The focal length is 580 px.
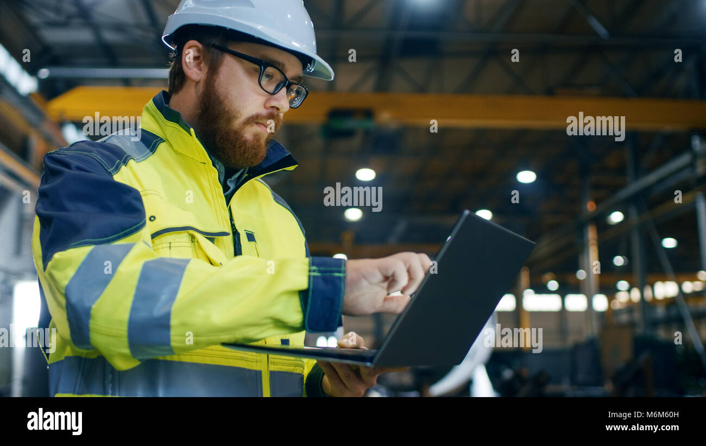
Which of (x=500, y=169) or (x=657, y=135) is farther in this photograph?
(x=500, y=169)

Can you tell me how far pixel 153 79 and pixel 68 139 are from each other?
1.67 meters

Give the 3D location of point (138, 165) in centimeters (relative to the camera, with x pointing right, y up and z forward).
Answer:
(-39, 11, 106)

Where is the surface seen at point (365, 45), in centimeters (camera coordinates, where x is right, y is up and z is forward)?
(20, 276, 902)

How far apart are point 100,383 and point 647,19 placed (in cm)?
974

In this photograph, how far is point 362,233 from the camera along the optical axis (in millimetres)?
18109

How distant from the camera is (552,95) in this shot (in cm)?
941

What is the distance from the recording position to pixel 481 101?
25.9 ft

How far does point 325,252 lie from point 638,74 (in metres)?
10.4

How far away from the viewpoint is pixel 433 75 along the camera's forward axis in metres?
9.84

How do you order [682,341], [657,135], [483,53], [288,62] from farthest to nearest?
1. [682,341]
2. [657,135]
3. [483,53]
4. [288,62]

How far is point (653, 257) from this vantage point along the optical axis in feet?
76.6

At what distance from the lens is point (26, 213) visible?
886cm

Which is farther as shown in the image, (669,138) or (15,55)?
(669,138)

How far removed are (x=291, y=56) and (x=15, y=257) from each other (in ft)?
29.1

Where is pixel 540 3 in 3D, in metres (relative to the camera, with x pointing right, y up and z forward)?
(2.64, 3.08, 8.13)

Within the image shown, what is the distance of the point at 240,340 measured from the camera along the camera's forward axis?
0.80m

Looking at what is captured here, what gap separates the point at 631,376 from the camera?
7.44 metres

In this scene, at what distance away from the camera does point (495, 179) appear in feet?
49.4

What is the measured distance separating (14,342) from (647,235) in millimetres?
18557

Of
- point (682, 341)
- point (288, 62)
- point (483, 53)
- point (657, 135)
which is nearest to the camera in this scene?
point (288, 62)

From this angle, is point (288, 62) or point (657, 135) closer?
point (288, 62)

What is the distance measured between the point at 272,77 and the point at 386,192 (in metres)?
14.6
